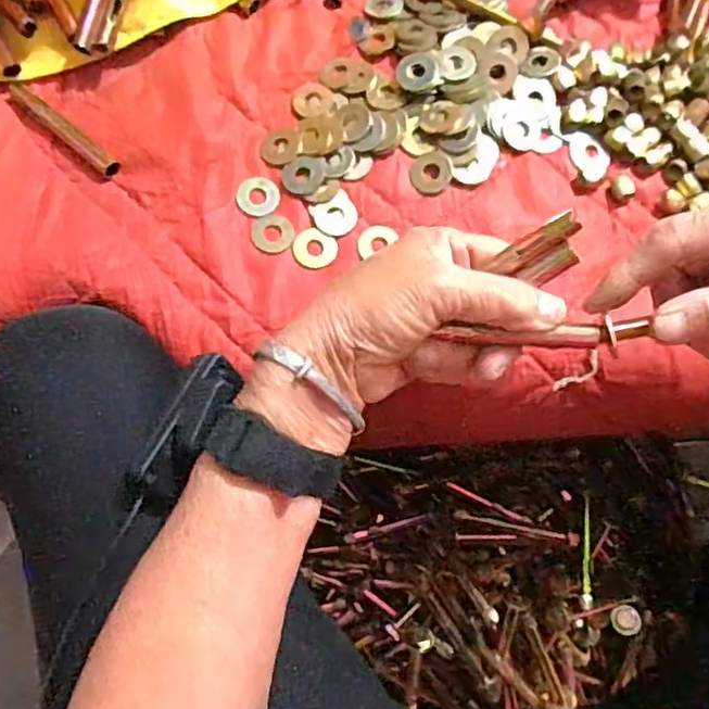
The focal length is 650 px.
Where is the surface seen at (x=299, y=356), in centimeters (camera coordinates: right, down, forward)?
(-2.4, 0.1, 28.0)

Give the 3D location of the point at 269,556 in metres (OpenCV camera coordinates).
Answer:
(-0.037, 0.088, 0.282)

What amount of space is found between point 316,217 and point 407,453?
283mm

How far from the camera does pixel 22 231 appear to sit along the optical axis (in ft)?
1.250

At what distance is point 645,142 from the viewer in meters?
0.392

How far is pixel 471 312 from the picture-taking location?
10.98 inches

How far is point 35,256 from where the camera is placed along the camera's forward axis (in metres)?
0.375

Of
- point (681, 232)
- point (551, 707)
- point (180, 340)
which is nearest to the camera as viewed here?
point (681, 232)

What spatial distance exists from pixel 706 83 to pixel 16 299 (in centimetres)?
41.3

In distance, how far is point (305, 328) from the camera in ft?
0.933

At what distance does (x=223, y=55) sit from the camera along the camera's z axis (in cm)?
41.2

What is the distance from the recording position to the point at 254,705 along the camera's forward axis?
0.924 feet

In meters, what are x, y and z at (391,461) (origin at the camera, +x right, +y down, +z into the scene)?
(0.034, 0.099, 0.599)

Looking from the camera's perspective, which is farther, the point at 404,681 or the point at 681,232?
the point at 404,681

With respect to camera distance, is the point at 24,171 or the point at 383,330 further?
the point at 24,171

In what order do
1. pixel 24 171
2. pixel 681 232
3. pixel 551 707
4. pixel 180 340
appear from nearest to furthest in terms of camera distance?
1. pixel 681 232
2. pixel 180 340
3. pixel 24 171
4. pixel 551 707

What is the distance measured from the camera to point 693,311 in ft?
0.880

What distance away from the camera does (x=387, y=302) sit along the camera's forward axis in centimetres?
27.7

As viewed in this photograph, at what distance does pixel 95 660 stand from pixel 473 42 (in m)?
0.387

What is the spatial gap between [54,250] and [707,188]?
14.94 inches

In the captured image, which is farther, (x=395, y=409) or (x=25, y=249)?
(x=395, y=409)

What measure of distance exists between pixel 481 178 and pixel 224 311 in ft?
0.561

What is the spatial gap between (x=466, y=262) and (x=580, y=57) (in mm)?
191
